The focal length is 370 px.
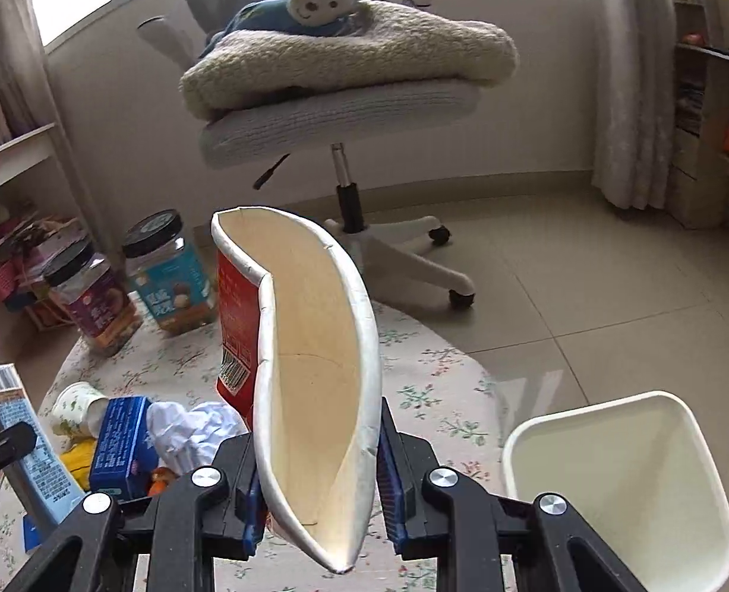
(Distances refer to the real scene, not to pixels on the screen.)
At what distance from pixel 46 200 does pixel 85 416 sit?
1.34 metres

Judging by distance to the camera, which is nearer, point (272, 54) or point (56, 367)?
point (272, 54)

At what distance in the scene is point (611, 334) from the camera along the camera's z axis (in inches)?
27.65

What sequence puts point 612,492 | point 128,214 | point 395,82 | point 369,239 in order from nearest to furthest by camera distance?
1. point 612,492
2. point 395,82
3. point 369,239
4. point 128,214

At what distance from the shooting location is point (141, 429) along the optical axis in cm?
30.9

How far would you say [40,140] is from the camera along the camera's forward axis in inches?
33.53

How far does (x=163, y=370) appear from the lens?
0.42 m

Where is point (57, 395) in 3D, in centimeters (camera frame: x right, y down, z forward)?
(-48.1, 15.1, 41.1)

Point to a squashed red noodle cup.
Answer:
(316, 359)

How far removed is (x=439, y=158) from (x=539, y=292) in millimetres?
663

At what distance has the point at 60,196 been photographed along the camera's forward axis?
3.448 feet

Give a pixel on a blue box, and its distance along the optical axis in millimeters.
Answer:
(122, 445), 287 millimeters

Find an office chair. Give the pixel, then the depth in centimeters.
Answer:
(340, 97), 47.8 centimeters

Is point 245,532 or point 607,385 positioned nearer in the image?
point 245,532

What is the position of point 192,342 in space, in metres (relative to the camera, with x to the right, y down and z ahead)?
(-0.235, 0.063, 0.461)

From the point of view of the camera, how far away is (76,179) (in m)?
1.04

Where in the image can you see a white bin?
[624, 495]

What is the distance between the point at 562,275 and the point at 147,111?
1.46 meters

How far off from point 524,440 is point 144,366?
0.48 meters

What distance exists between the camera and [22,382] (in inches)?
34.04

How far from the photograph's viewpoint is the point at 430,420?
321 millimetres
